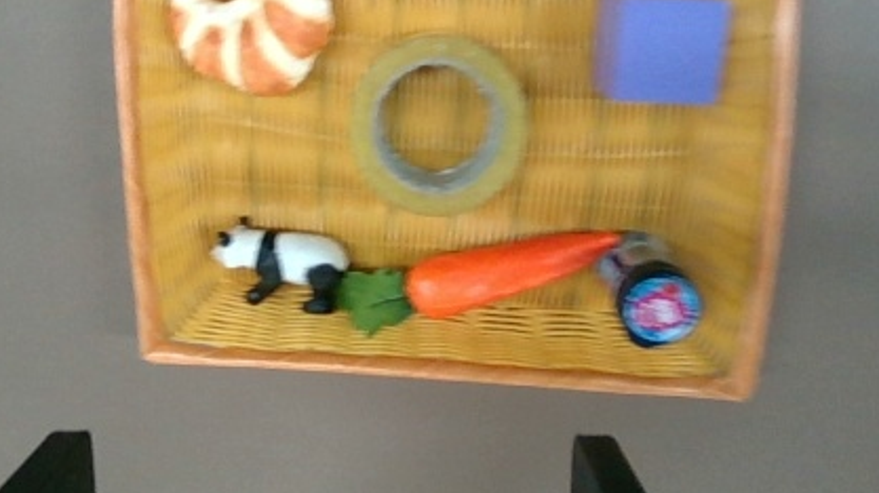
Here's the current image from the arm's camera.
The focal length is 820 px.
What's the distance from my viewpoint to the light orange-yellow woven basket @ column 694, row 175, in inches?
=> Around 21 inches.
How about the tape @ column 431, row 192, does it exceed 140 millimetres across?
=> No.
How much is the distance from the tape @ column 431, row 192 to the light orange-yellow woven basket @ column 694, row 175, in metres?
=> Around 0.18 metres.
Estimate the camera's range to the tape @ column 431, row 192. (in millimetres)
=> Around 517 millimetres.
